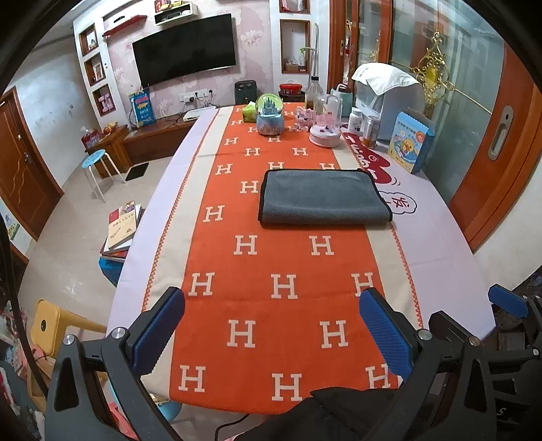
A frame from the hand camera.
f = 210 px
What depth would a depth sensor at the camera report for the spot at pixel (163, 374)? (in meters) Answer in a sentence.

It's about 0.254 m away.

Checking: how far is the spot at pixel (349, 147) from my camera right now? (in meters) Tell me briefly.

Looks like 0.645 m.

Which is at a greater distance from the camera, the spot at pixel (327, 206) or the spot at pixel (158, 96)? Tell me briefly.

The spot at pixel (158, 96).

